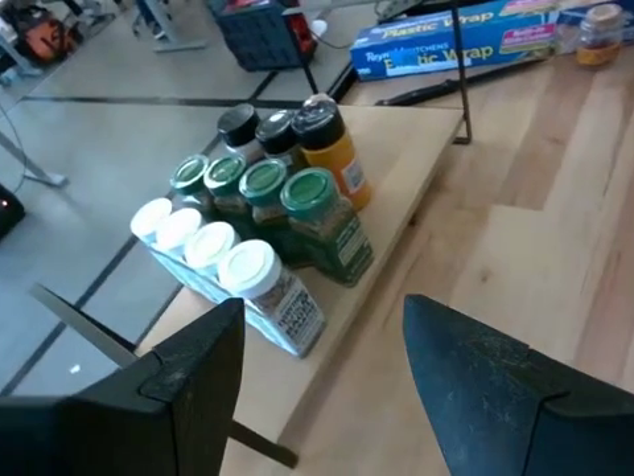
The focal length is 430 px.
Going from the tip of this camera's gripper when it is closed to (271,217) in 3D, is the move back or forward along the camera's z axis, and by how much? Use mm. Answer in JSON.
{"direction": "forward", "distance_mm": 255}

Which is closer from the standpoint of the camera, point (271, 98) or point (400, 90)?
point (400, 90)

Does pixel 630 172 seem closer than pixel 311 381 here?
No

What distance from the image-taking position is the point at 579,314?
1.168 ft

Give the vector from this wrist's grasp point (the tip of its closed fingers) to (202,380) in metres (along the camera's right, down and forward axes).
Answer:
(-0.019, 0.004, -0.041)

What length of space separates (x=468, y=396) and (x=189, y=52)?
382.9 cm

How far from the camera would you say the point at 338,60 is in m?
2.410

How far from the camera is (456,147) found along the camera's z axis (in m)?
0.520

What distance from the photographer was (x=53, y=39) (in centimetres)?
417.8

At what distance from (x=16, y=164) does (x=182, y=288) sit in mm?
3552

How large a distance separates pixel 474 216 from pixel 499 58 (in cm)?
26.2

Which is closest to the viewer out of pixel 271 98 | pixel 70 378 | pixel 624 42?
pixel 624 42

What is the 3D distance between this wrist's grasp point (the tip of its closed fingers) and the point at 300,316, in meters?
0.231

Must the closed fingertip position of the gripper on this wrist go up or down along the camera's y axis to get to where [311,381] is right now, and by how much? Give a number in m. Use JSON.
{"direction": "down", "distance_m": 0.097}

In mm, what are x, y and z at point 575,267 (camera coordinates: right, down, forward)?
(219, 25, 381)

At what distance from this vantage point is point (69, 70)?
4.323 metres

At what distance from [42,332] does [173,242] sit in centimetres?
194.1

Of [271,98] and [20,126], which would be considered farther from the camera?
[20,126]

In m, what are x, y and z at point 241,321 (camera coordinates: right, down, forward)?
(-0.017, 0.019, 0.094)

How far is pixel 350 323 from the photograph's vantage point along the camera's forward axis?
379 millimetres

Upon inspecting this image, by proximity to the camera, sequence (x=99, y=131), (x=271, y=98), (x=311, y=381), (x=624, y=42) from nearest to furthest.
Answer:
(x=311, y=381)
(x=624, y=42)
(x=271, y=98)
(x=99, y=131)

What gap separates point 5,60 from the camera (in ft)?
13.567

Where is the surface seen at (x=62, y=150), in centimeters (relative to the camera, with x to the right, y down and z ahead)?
(-194.6, -67.3, 310.3)

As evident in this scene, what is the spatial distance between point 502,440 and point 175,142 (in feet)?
8.823

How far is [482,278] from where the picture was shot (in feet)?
1.324

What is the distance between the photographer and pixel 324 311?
38.5cm

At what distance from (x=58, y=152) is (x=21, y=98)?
74.80 inches
